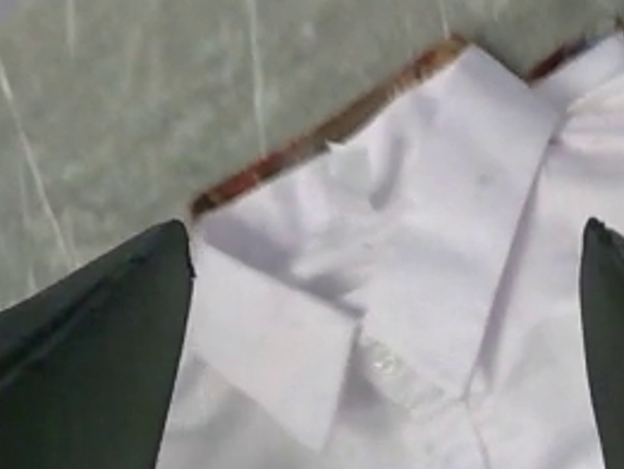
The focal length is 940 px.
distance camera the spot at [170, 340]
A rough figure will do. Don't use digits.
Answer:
Fourteen centimetres
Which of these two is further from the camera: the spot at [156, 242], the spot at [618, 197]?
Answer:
The spot at [618, 197]
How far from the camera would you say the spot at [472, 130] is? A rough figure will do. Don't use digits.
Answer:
Thirty-three centimetres
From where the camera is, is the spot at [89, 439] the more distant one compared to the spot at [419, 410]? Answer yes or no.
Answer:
No
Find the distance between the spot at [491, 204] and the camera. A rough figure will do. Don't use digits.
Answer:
Thirty-two centimetres
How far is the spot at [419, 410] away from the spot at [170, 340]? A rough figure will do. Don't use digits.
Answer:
Twenty-two centimetres
